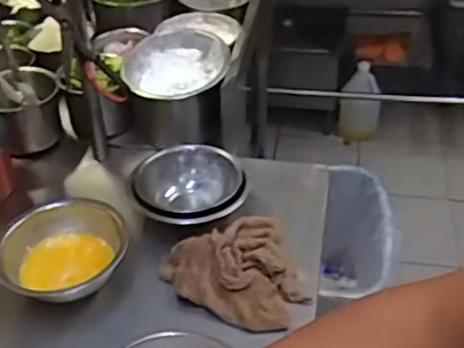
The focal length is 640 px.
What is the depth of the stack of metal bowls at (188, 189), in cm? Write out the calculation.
Edges: (128, 184), (247, 184)
True size ≈ 17.5 cm
Size in the image = 247 - 128 = 119 px
Distance = focal length × true size / size in the image = 640 × 17.5 / 119 = 94.1 cm
